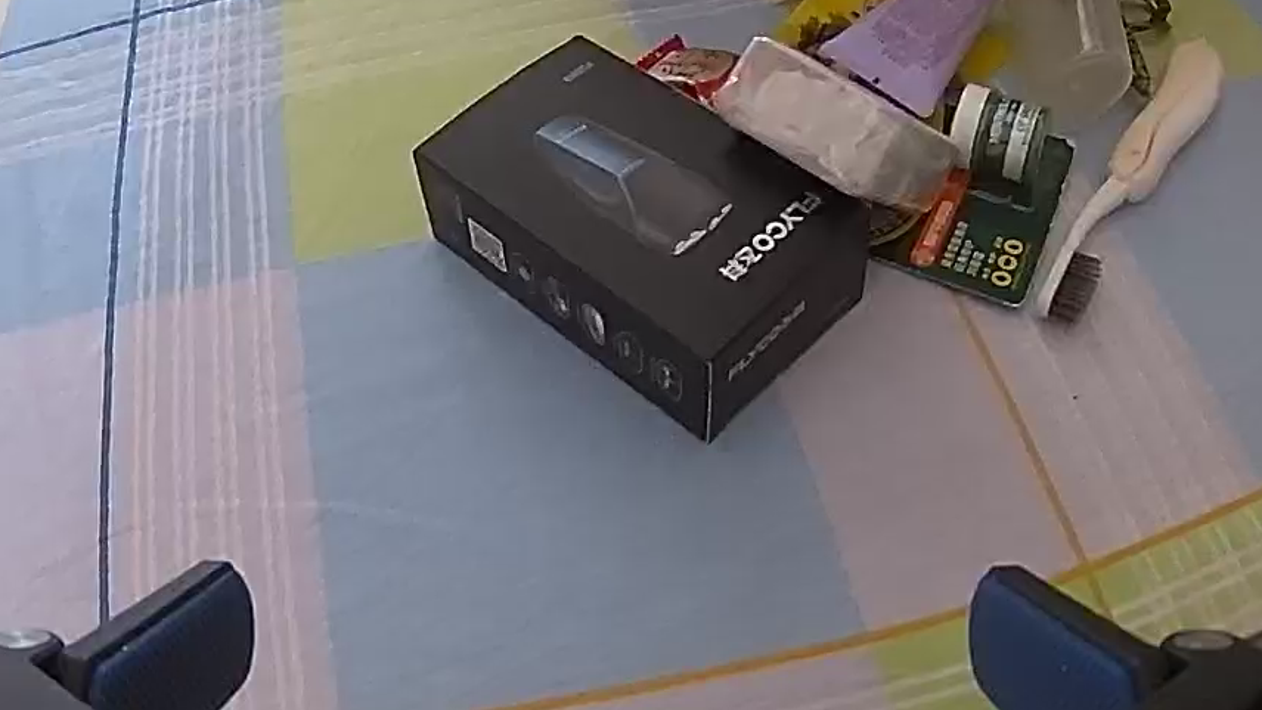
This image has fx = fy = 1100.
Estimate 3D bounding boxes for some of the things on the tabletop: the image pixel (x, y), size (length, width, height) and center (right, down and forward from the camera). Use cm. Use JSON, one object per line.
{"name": "black product box", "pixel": [688, 259], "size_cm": [13.1, 8.3, 4.5], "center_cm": [0.2, -3.7, 35.7]}

